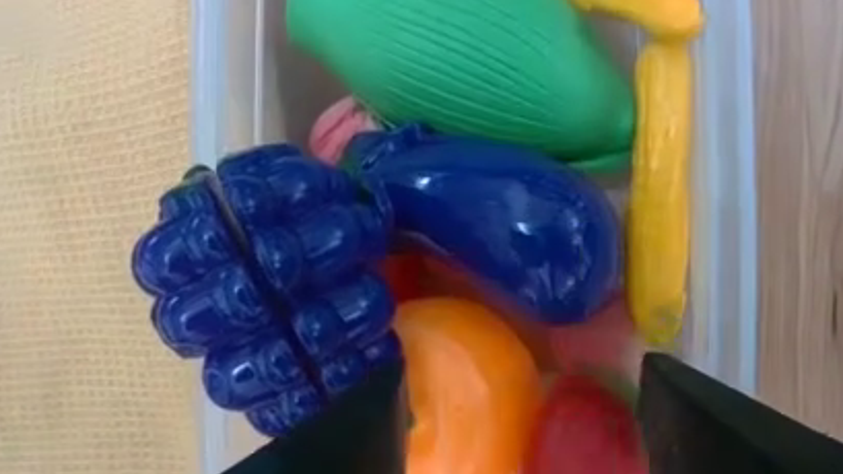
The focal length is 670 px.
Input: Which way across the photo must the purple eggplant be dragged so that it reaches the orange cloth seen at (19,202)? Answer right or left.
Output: left
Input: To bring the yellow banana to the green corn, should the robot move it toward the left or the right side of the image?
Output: left
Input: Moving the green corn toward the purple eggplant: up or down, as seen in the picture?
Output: down
